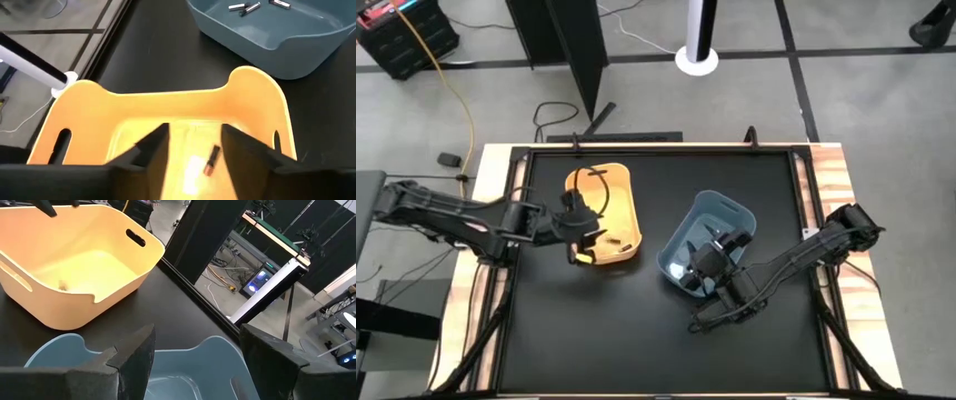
Give the lateral move that would center the gripper on the dark battery at column 211, row 161. Reply in plain English. -> It's 3.5 cm to the right.
How much should the hand move up or down, in its own frame, to line up with the dark battery at column 211, row 161? Reply in plain English. -> Looks like 11.1 cm down.
Give the along-axis distance from the fingertip plane to the dark battery at column 211, row 161. Reply in plain English. -> About 11.5 cm, forward only.
